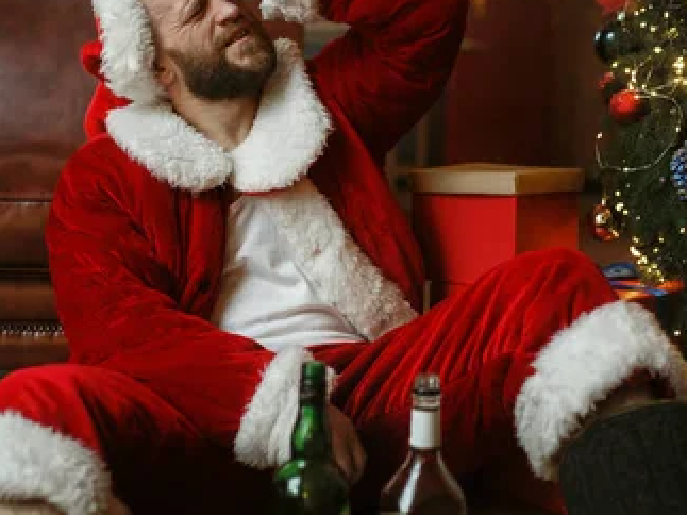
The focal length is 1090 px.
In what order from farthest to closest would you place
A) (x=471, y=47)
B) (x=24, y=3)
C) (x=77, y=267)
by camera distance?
(x=471, y=47)
(x=24, y=3)
(x=77, y=267)

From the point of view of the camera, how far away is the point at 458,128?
19.9ft

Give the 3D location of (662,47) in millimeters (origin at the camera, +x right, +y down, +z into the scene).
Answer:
(579, -380, 1950)

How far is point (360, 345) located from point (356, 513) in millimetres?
287

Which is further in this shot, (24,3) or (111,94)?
(24,3)

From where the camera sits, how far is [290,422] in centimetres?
133

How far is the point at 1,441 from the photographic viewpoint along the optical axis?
116cm

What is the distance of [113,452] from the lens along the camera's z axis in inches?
52.5

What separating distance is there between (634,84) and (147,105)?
89 cm

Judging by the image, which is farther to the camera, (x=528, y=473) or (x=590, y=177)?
(x=590, y=177)

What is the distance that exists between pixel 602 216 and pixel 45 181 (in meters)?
1.09

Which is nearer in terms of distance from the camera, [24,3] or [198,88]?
[198,88]

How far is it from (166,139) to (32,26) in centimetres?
122

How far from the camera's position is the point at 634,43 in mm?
2100

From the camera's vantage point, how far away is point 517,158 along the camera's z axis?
20.3 feet

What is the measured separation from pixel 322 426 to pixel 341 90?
0.77 metres

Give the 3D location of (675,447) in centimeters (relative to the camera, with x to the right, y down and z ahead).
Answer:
(36, 20, 116)

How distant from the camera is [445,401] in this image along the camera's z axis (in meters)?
1.48

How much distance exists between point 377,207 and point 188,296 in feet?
1.11

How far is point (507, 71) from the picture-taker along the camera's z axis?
19.8 ft

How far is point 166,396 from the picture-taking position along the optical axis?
145 centimetres

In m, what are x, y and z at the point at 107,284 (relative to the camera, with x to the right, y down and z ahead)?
(-0.32, 0.04, 1.51)

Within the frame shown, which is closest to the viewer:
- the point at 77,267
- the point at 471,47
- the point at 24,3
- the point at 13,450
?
the point at 13,450
